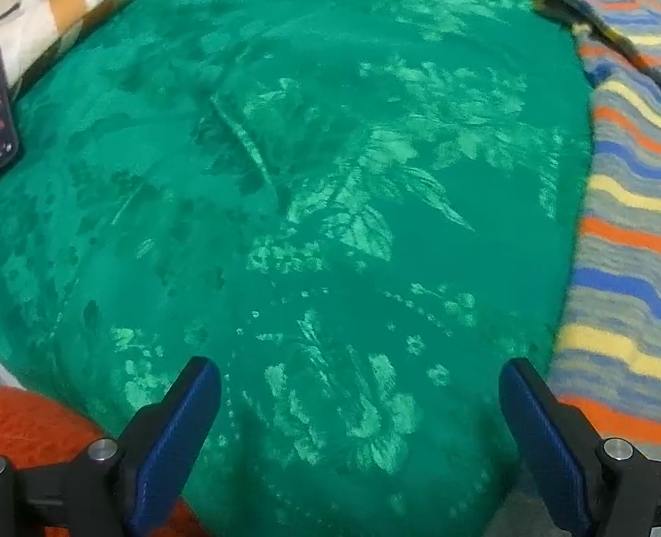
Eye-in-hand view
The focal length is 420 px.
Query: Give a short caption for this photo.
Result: Gripper above green floral fabric
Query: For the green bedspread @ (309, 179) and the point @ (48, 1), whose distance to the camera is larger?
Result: point @ (48, 1)
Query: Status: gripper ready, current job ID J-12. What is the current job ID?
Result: The current job ID is J-12.
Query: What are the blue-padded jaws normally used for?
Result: They are used for gripping and picking up objects.
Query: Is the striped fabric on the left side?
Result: No, the striped fabric is on the right side.
